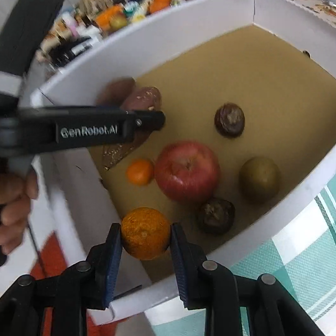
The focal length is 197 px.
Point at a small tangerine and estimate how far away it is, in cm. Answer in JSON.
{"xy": [139, 172], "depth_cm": 22.4}
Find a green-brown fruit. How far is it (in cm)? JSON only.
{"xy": [259, 180], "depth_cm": 16.7}
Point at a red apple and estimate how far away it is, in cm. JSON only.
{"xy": [186, 171], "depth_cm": 17.8}
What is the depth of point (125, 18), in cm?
45.6
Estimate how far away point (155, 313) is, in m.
0.19
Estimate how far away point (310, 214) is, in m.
0.17
